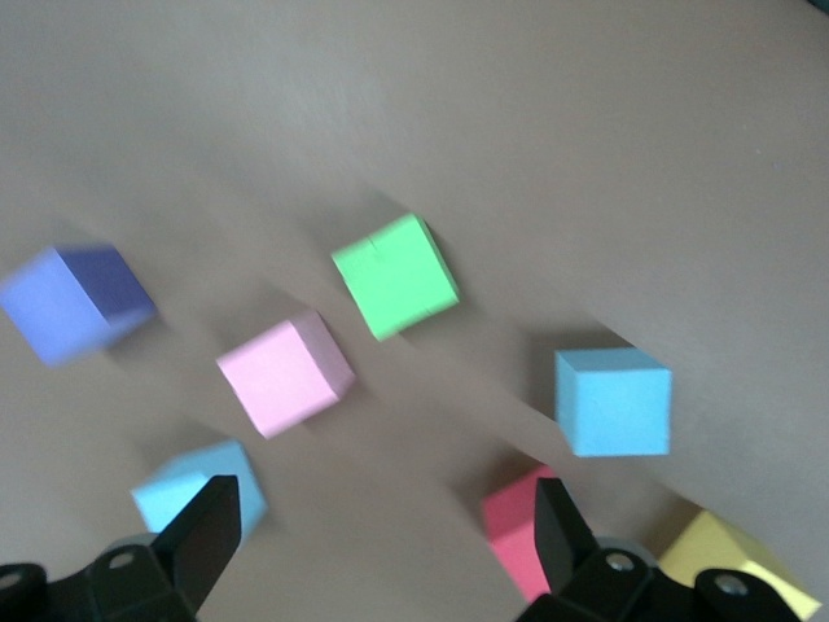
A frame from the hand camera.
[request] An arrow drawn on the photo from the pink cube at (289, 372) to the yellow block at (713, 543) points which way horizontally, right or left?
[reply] right
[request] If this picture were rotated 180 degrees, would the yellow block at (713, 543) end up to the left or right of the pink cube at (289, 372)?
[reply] left
